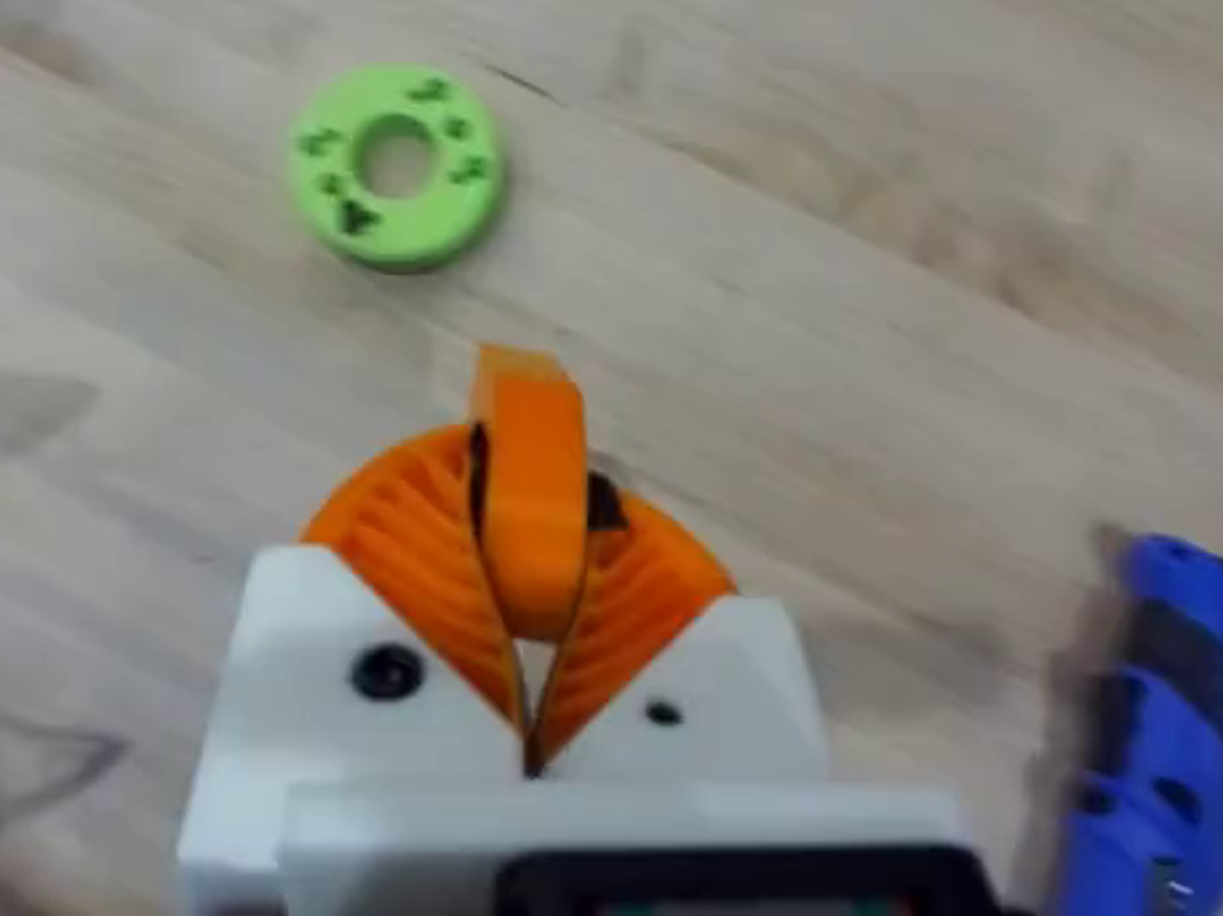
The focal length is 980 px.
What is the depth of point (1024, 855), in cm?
36.3
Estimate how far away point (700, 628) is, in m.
0.154
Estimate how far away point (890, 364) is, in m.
0.400
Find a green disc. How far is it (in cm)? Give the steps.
Position in the image: (404, 233)
Edge pixels: (289, 166), (503, 166)
Apparent size = 503 - 289 = 214 px
True size ≈ 8.9 cm
Depth = focal length * true size / apparent size = 980 * 8.9 / 214 = 40.8 cm
